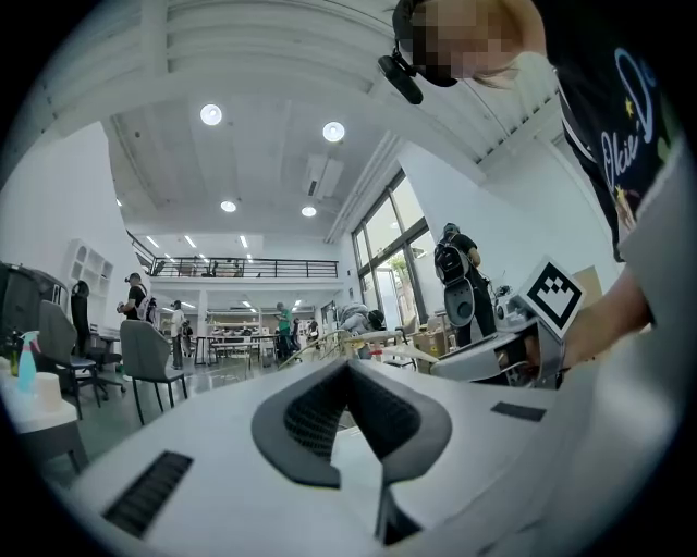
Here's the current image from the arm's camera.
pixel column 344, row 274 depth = 629 cm
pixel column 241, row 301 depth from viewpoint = 569 cm
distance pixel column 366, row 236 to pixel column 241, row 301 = 532 cm
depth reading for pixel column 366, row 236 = 553 cm
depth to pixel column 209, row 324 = 419 cm
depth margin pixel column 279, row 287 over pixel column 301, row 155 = 146 cm
